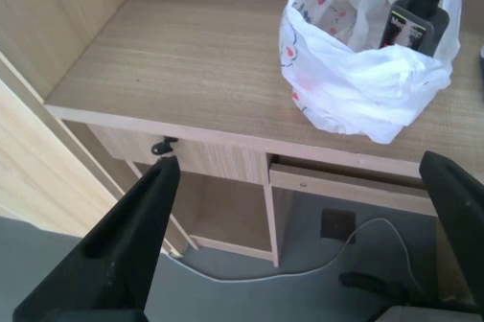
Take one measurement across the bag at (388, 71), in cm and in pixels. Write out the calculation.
Actual size ≈ 17.8 cm
Endpoints: (282, 71), (451, 71)
Size in pixels = 451 - 282 = 169 px
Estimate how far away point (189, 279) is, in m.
1.014
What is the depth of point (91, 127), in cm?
49.6
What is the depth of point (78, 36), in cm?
48.1
